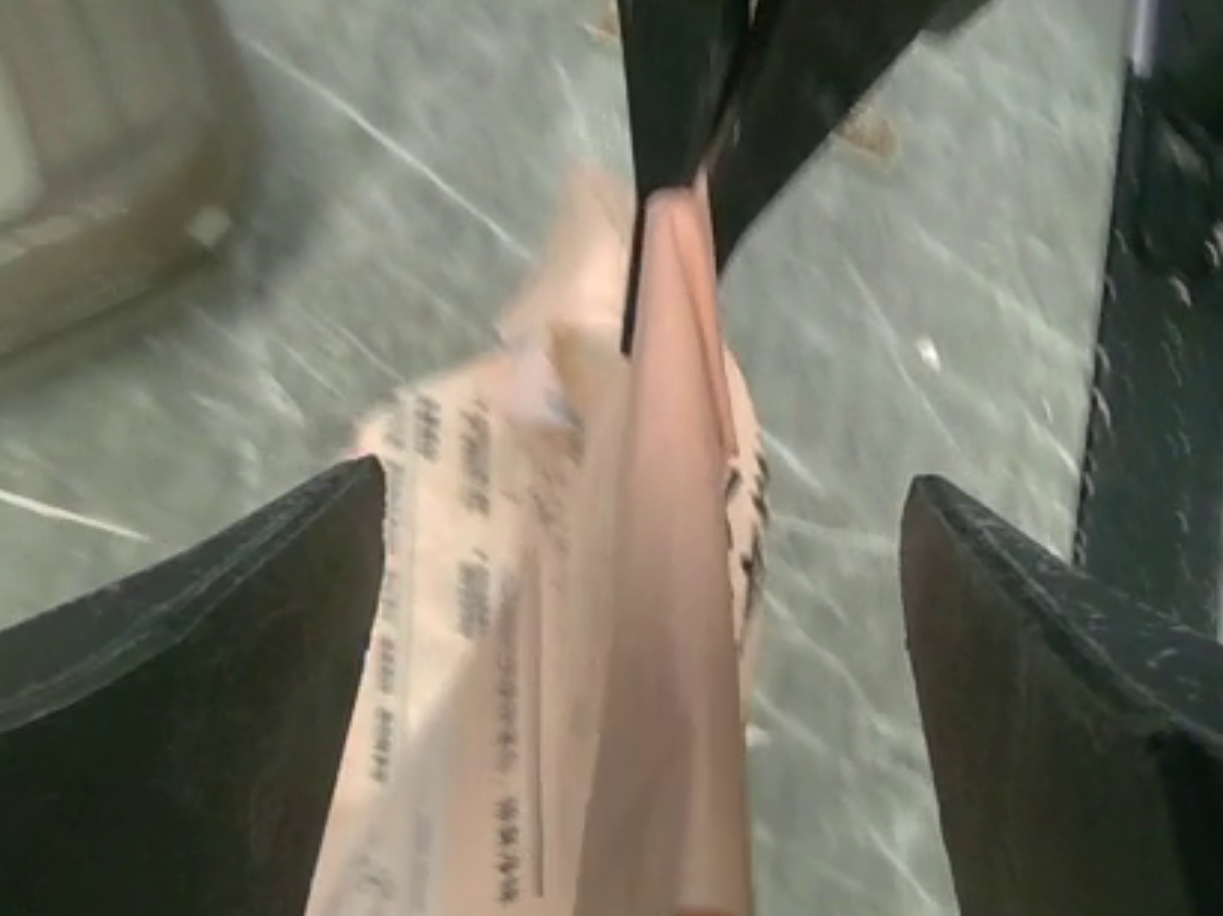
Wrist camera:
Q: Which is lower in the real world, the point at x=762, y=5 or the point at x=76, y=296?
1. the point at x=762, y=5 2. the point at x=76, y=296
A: 2.
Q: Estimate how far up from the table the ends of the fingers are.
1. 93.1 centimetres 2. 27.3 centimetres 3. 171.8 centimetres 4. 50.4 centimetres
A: 2.
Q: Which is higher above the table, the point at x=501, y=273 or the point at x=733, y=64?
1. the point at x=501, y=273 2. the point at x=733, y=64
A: 2.
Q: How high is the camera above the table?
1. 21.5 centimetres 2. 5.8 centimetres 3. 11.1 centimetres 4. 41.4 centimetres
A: 4.
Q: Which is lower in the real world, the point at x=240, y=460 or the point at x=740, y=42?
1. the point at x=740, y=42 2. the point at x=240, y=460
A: 2.
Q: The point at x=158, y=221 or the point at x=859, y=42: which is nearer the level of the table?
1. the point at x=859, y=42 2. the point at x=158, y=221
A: 2.
